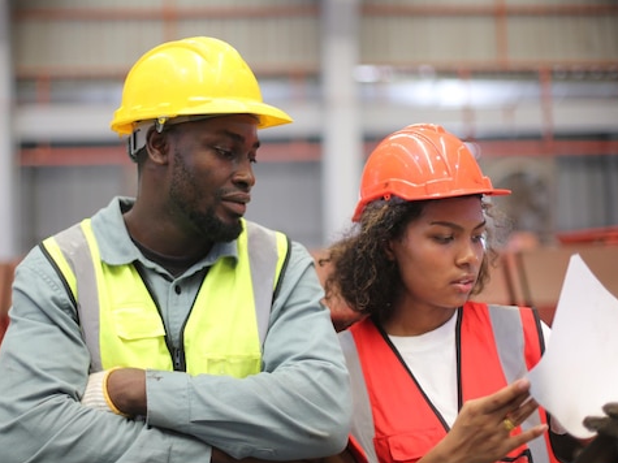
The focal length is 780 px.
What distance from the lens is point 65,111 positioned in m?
11.2

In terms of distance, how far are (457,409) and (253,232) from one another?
64cm

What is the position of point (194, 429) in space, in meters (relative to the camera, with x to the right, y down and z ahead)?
(-0.22, 0.39, 1.51)

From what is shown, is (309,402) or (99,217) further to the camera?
(99,217)

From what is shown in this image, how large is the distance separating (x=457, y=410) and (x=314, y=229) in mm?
10274

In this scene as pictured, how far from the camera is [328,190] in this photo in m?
11.1

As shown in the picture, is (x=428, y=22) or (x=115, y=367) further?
(x=428, y=22)

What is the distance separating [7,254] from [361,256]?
9.77 m

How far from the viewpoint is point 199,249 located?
5.95 ft

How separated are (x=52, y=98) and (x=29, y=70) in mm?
595

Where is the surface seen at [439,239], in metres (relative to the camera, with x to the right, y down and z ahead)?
(0.32, 0.02, 1.90)

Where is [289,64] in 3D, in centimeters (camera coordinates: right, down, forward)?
(-29, -251, 1165)

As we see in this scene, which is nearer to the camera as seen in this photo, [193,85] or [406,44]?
[193,85]

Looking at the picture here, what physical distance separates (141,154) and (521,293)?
94.9 inches

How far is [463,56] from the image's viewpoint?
11.9 m

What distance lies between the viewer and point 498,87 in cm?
1239

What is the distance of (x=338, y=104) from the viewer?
1105cm

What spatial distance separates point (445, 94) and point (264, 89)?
2.83 metres

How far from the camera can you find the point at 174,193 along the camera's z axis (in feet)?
5.71

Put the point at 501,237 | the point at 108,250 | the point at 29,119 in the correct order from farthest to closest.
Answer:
the point at 29,119, the point at 501,237, the point at 108,250

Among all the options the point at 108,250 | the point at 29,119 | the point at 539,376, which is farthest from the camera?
the point at 29,119

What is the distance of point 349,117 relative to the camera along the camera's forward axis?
11031 mm

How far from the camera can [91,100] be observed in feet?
39.3
